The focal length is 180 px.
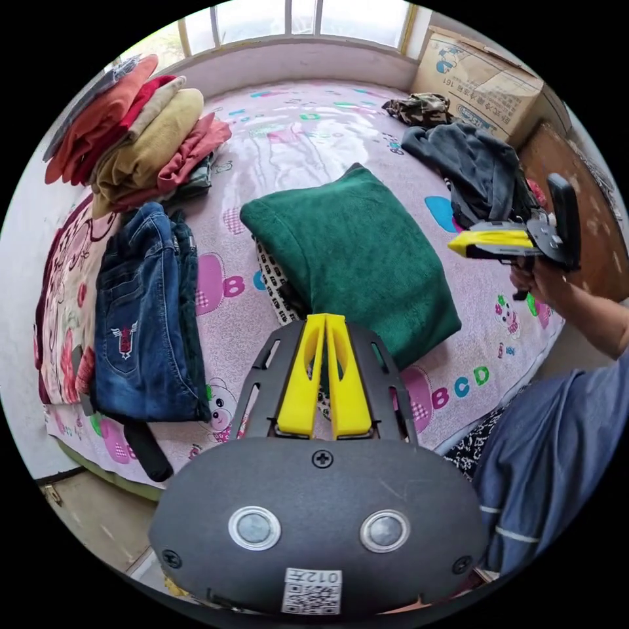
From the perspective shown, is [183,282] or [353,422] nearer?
[353,422]

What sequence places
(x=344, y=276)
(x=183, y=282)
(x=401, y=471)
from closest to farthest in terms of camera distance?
(x=401, y=471) → (x=344, y=276) → (x=183, y=282)

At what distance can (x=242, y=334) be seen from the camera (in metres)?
0.292

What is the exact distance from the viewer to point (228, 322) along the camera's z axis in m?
0.295

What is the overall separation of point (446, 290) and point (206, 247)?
1.437 ft

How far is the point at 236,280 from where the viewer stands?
308 mm

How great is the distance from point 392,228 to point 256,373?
26.2 cm

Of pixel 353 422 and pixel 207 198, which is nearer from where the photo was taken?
pixel 353 422

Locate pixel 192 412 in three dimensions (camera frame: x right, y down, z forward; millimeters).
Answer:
(-183, 134, 214)

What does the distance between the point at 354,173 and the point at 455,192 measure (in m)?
0.386

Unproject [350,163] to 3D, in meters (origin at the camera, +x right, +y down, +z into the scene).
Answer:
(0.089, -0.423, 0.386)

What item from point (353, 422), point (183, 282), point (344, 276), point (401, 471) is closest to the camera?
point (401, 471)

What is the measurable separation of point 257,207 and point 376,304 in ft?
0.676

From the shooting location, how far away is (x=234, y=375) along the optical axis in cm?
27.7

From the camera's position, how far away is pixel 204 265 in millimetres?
311

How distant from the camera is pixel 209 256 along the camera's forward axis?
31.5cm

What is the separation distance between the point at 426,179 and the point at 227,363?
2.278 feet

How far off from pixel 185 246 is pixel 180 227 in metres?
0.062

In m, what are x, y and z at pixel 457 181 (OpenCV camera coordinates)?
(0.442, -0.440, 0.381)

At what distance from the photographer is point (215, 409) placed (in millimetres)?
261

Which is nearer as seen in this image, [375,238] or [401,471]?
[401,471]

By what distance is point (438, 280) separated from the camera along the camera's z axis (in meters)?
0.229

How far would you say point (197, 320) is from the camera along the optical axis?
292 mm
